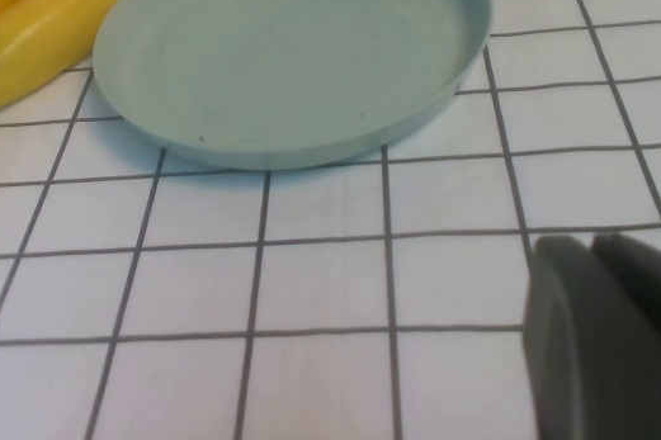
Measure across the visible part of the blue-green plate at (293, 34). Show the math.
Physical size ≈ 18.4 cm
Opposite edges: (95, 77), (492, 11)
Size in the image = √((492 − 95)² + (77 − 11)²) = 402 px
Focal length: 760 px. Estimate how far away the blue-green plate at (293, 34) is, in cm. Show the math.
Distance from the camera = focal length × physical size ÷ size in the image = 760 × 18.4 ÷ 402 = 34.8 cm
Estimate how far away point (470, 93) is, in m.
0.337
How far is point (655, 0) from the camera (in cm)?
37.0
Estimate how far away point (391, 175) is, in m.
0.307
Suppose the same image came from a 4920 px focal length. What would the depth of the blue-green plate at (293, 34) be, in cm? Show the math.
Distance from the camera = focal length × physical size ÷ size in the image = 4920 × 18.4 ÷ 402 = 225.2 cm
